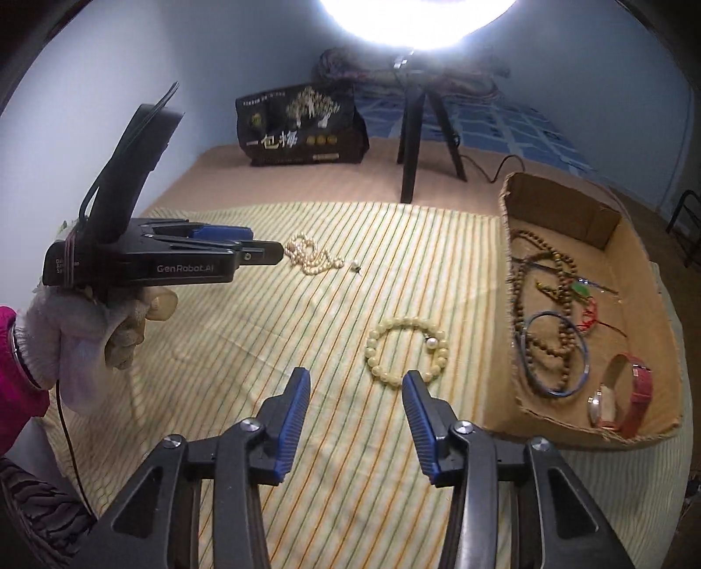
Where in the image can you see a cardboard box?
(635, 279)

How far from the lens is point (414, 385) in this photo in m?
0.106

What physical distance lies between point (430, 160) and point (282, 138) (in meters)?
0.260

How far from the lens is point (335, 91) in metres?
0.319

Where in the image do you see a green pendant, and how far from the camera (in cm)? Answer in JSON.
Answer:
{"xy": [580, 289], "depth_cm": 19.4}

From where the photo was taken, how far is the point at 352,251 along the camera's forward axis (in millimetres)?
269

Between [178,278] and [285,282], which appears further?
[285,282]

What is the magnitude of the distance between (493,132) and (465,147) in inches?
9.80

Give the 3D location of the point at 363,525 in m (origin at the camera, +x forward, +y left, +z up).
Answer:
(0.125, -0.007, -0.137)

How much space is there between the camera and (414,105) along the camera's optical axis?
25.4cm

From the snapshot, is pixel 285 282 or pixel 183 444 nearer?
pixel 183 444

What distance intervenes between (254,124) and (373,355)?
459mm

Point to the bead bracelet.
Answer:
[408, 350]

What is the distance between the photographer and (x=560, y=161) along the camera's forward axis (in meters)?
0.429

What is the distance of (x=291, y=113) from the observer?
14.31 inches

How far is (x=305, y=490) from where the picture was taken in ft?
0.470

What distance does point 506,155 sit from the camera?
407mm

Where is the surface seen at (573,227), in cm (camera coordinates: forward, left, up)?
(23.4, -26.6, 9.3)

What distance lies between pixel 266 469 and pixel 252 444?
11 mm

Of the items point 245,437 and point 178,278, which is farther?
point 178,278
